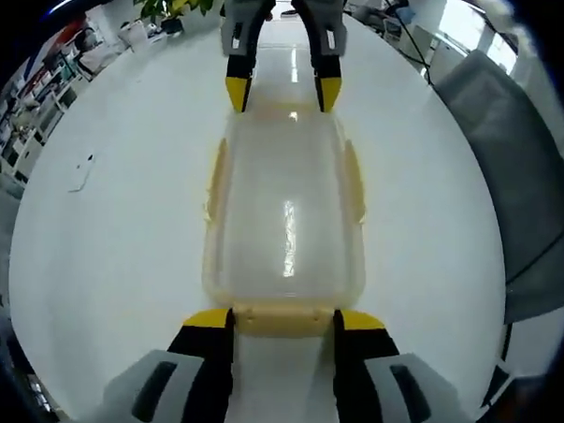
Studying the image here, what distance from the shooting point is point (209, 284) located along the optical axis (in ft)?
0.416

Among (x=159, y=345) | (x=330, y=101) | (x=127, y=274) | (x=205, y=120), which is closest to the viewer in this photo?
(x=159, y=345)

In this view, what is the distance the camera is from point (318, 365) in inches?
4.11

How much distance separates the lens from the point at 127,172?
168 mm

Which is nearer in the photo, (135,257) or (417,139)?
(135,257)

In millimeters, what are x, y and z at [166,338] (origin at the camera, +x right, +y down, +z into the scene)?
(-89, 96, 109)

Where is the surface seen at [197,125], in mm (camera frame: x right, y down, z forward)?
(-92, -94, 188)

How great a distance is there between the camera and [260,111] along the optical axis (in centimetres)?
19.2

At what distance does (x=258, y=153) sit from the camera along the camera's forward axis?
0.553 feet

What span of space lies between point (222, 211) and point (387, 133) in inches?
7.36

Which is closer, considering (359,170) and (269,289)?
(269,289)

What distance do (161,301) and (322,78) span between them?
229 millimetres

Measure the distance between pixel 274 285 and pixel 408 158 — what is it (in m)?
0.178

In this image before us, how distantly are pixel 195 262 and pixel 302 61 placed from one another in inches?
12.39

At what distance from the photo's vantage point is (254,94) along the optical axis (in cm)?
20.7

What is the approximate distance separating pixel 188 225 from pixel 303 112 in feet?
0.516

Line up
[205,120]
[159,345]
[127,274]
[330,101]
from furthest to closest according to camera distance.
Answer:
1. [205,120]
2. [330,101]
3. [127,274]
4. [159,345]

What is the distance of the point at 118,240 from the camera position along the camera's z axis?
13.9 centimetres

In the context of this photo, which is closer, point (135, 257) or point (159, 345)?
point (159, 345)

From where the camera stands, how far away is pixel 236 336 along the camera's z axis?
0.112m

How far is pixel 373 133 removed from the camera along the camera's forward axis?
0.598ft

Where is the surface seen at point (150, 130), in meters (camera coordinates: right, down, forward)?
(-0.164, -0.102, 0.192)

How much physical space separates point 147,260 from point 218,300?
7.2 centimetres
